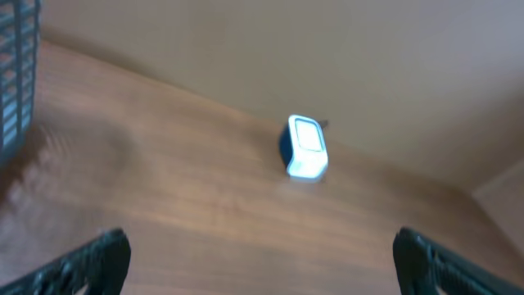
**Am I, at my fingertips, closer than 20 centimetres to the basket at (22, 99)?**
no

